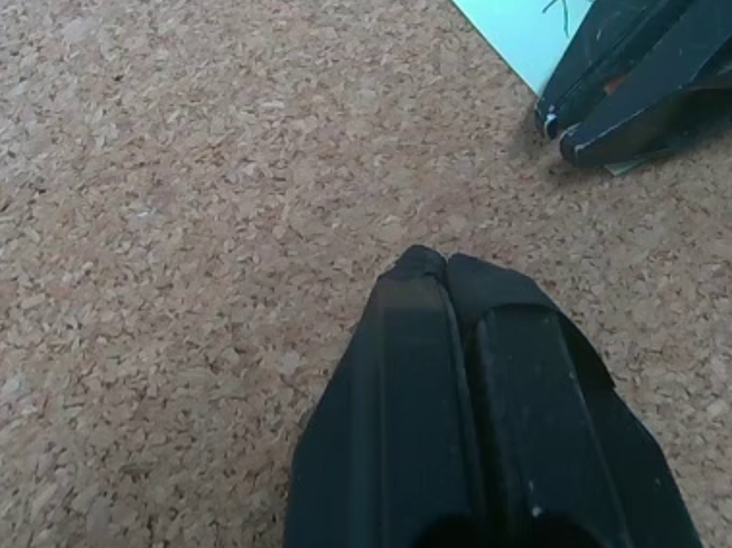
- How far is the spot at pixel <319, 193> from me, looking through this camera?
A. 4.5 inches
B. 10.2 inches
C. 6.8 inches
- A. 4.5 inches
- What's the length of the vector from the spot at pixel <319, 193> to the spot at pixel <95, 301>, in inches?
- 1.4 inches
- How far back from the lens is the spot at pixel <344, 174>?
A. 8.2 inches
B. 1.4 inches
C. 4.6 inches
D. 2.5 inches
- C. 4.6 inches
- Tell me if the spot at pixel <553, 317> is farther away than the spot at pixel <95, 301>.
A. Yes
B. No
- B. No
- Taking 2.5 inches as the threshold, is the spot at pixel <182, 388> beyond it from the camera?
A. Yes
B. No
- A. Yes
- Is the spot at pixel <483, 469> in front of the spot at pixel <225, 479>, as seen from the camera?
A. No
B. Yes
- B. Yes
